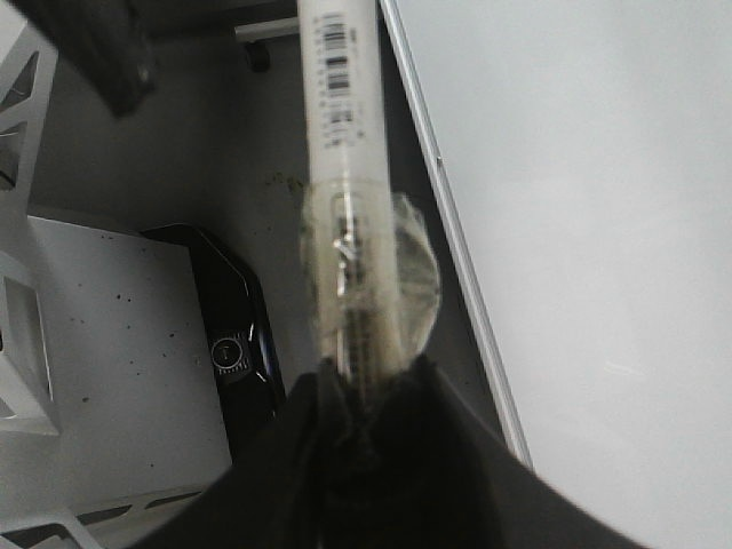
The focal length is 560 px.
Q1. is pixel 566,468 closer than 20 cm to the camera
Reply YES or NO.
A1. NO

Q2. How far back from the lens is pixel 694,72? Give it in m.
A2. Approximately 0.318 m.

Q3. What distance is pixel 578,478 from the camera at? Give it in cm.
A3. 38.6 cm from the camera.

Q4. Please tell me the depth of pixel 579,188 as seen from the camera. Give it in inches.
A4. Looks like 14.8 in.

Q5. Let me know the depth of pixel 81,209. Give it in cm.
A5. The camera is 114.3 cm from pixel 81,209.

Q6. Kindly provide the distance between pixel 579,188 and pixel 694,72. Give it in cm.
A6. Just about 9.2 cm.

